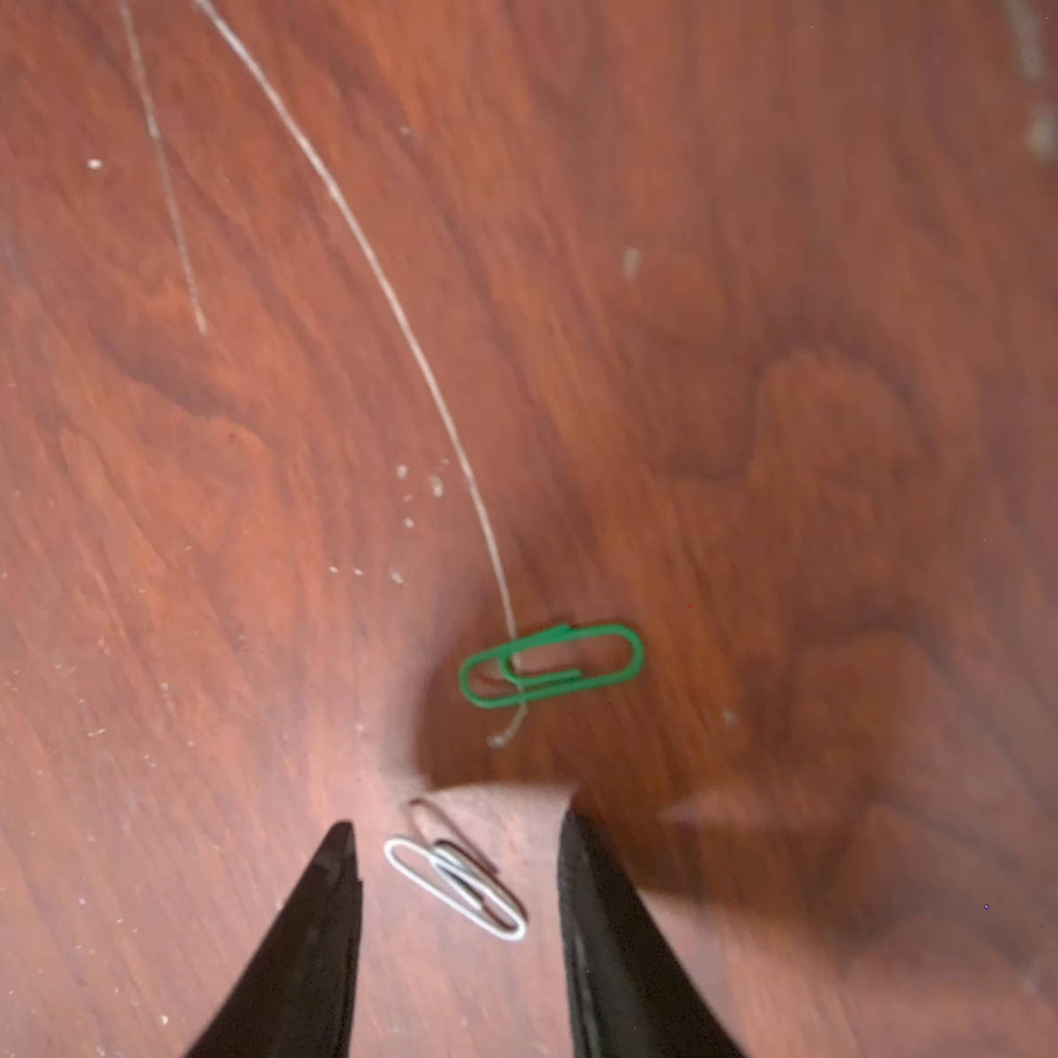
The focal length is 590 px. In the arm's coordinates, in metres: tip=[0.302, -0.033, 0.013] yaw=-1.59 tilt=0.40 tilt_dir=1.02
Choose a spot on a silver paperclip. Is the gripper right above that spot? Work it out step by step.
Silver paperclip: at (454, 884)
Where the gripper would land: (482, 829)
Gap right in the image ≈ -0.006 m
Gap up in the image ≈ -0.012 m
Image right, in the arm's axes = (cos(yaw), sin(yaw)) = (cos(-1.59), sin(-1.59)) = (-0.019, -1.000)
Image up, in the arm's axes = (-sin(yaw), cos(yaw)) = (1.000, -0.019)
Move = gap right * image right + gap up * image up = -0.006 * (-0.019, -1.000) + (-0.012) * (1.000, -0.019) = (-0.012, 0.006) m
New position = tip + move = (0.302, -0.033) + (-0.012, 0.006) = (0.290, -0.027) m
Length of the move = sqrt((-0.012)^2 + 0.006^2) = 0.013 m
Lined up (within 0.02 m)? 0.013 < 0.02, so yes
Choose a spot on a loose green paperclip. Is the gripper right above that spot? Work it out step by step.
Loose green paperclip: at (551, 664)
Where the gripper would land: (482, 829)
Gap right in the image ≈ 0.010 m
Gap up in the image ≈ 0.031 m
Image right, in the arm's axes = (cos(yaw), sin(yaw)) = (cos(-1.59), sin(-1.59)) = (-0.019, -1.000)
Image up, in the arm's axes = (-sin(yaw), cos(yaw)) = (1.000, -0.019)
Move = gap right * image right + gap up * image up = 0.010 * (-0.019, -1.000) + 0.031 * (1.000, -0.019) = (0.031, -0.011) m
New position = tip + move = (0.302, -0.033) + (0.031, -0.011) = (0.333, -0.044) m
Length of the move = sqrt(0.031^2 + (-0.011)^2) = 0.033 m
Lined up (within 0.02 m)? 0.033 >= 0.02, so no
